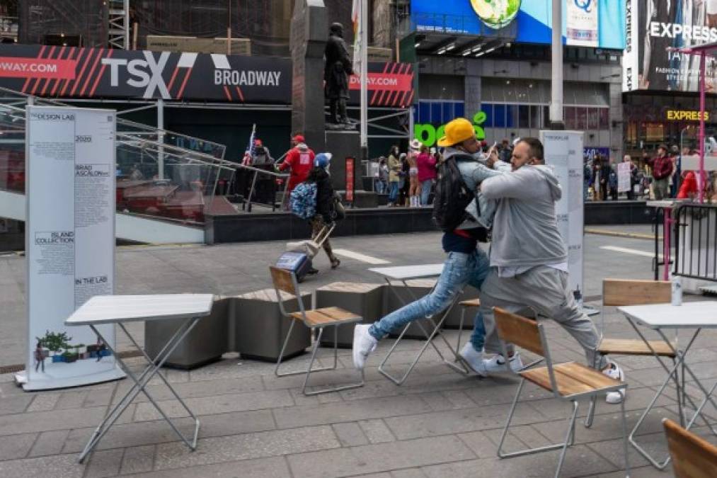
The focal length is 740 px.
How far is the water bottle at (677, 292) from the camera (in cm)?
425.4
